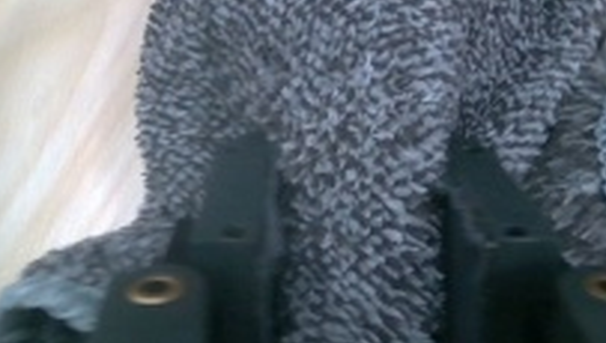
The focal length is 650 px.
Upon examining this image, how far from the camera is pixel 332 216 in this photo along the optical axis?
88 millimetres

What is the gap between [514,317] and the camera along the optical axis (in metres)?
0.07

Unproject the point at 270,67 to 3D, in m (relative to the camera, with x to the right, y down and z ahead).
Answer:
(-0.005, -0.016, 0.100)

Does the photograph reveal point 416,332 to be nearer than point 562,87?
Yes

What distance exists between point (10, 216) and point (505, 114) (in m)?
0.09

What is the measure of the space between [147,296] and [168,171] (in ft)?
0.13

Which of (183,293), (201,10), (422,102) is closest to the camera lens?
(183,293)

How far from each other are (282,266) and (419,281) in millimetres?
18

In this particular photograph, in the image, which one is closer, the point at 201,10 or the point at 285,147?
the point at 285,147

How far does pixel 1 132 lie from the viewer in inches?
4.99

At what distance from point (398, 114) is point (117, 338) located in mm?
48

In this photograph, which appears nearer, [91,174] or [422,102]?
[422,102]

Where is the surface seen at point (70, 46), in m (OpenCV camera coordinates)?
(-0.050, -0.027, 0.137)

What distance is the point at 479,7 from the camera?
0.10 meters

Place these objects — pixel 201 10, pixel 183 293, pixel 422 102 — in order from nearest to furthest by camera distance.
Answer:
pixel 183 293 → pixel 422 102 → pixel 201 10

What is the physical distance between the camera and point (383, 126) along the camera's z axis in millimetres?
90

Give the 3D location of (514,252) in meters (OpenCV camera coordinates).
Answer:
(0.023, 0.009, 0.072)

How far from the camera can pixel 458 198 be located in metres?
0.08

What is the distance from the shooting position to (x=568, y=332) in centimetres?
6.6

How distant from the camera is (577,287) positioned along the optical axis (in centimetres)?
7.0

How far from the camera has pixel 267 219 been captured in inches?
3.17

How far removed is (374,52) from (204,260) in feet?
0.13
